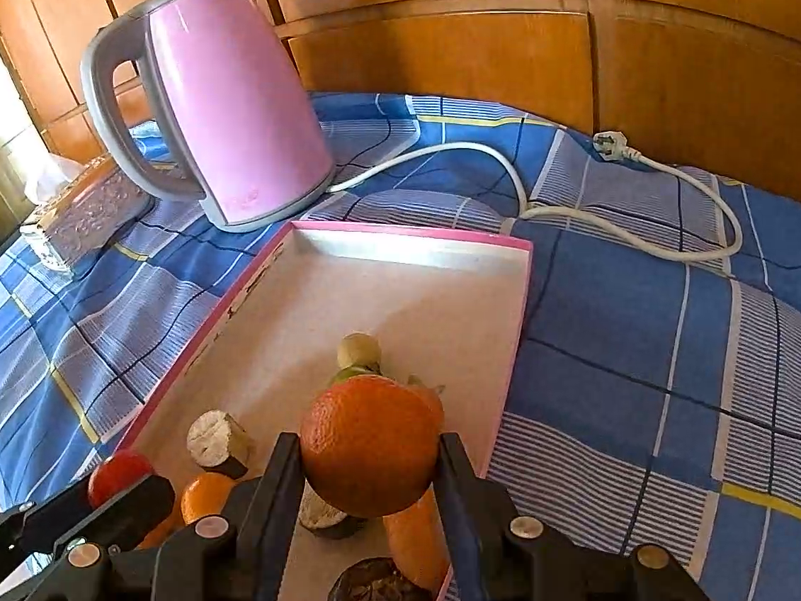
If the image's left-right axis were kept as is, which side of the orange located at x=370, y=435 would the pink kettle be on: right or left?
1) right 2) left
2

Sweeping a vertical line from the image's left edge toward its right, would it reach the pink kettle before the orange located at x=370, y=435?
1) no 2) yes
2

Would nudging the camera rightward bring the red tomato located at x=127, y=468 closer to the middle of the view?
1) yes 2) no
2

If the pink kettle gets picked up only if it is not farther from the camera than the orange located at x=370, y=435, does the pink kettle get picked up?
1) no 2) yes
1

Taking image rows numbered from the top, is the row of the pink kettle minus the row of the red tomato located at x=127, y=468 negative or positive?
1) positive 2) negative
2

